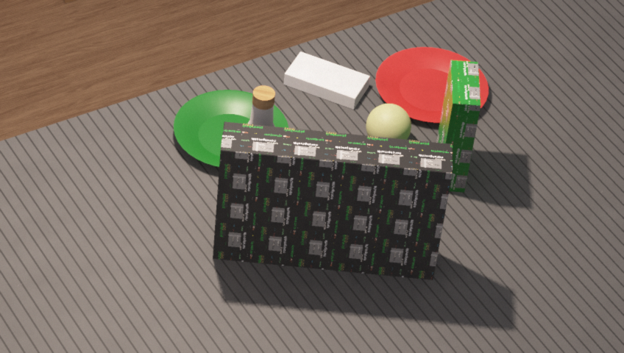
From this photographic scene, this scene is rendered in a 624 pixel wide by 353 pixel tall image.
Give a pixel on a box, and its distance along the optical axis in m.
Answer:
(331, 200), 2.770 m

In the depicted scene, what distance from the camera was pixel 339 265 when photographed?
112.42 inches

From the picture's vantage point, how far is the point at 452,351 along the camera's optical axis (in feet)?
9.103

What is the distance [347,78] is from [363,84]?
0.088ft

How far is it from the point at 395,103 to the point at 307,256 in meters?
0.366

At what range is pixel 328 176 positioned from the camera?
273.9 centimetres

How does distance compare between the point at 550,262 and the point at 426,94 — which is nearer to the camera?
the point at 550,262

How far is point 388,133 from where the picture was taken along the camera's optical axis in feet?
9.868

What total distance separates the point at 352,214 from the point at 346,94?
357 millimetres

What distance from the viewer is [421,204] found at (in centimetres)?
276.5

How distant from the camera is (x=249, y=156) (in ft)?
8.929

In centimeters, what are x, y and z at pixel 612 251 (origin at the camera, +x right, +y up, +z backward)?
(42.9, -10.8, -293.7)

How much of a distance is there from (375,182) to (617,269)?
15.95 inches

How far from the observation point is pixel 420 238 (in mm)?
2811

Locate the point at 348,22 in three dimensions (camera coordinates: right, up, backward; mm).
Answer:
(83, 352, -4704)

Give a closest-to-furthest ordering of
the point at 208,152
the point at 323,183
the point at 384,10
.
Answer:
the point at 323,183, the point at 208,152, the point at 384,10

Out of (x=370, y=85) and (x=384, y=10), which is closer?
(x=370, y=85)

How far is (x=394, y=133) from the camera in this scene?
9.872 feet
